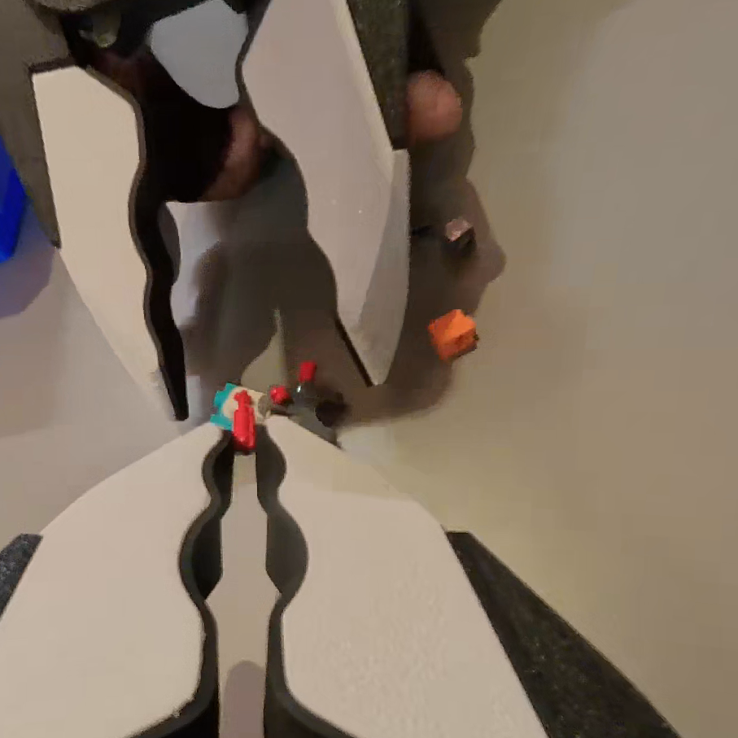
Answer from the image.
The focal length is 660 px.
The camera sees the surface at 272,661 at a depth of 71 millimetres.
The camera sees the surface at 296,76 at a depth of 158 millimetres.
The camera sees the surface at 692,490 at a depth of 161 millimetres.
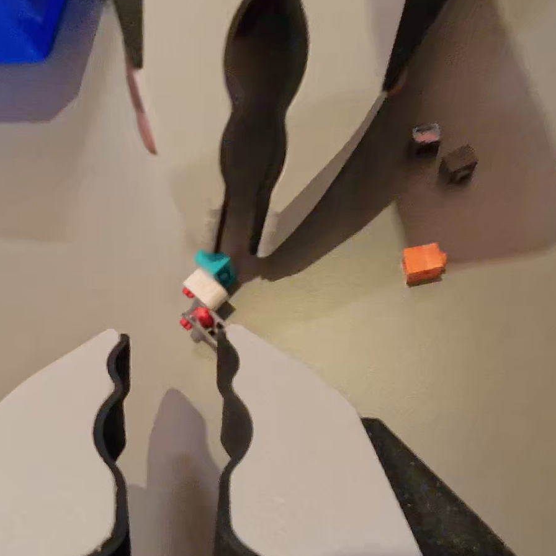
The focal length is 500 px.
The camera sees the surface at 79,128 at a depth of 220 millimetres.
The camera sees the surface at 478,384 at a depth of 159 millimetres.
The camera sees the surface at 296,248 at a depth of 184 millimetres.
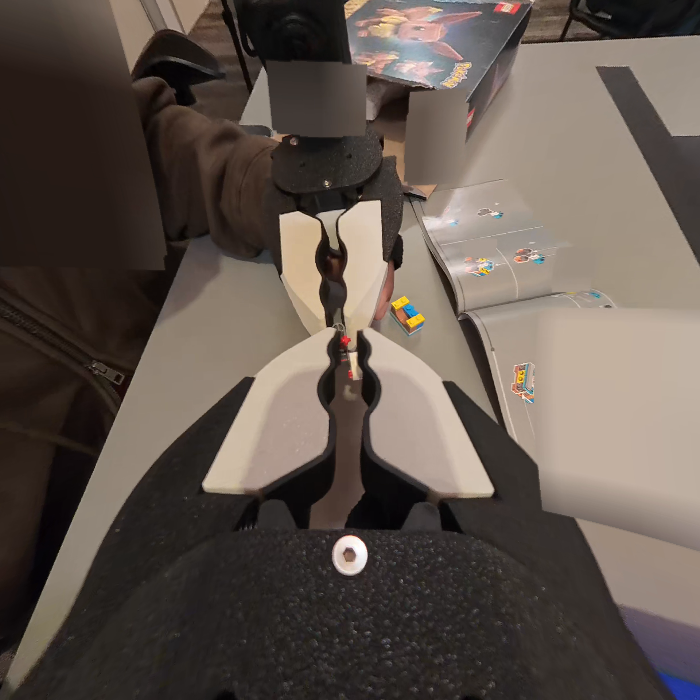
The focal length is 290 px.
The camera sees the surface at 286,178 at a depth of 187 millimetres.
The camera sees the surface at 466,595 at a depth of 46 millimetres.
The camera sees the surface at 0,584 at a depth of 207 millimetres.
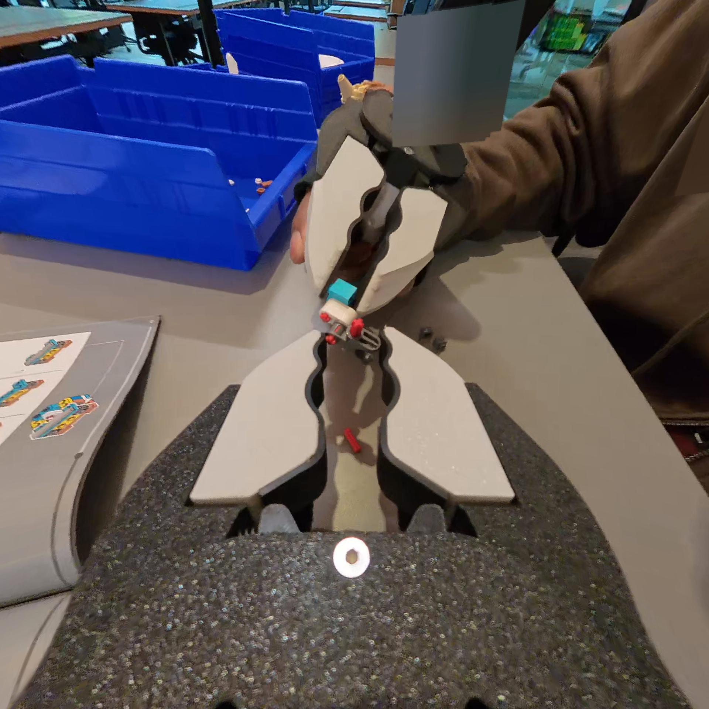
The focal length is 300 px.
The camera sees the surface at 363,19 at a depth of 3151 millimetres.
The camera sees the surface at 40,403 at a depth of 172 millimetres.
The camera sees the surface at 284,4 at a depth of 4215 millimetres.
